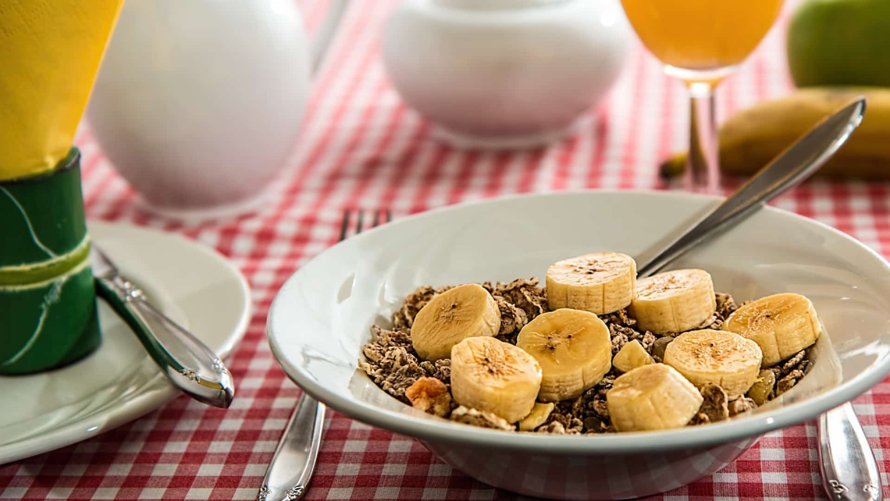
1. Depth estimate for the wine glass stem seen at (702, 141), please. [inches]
28.0in
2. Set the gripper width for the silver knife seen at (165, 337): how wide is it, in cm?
1.6cm
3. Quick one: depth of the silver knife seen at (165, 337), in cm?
55.0cm
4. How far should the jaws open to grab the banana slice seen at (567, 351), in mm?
30mm
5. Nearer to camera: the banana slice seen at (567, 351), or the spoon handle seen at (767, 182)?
The banana slice
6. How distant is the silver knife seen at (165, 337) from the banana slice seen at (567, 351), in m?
0.166m
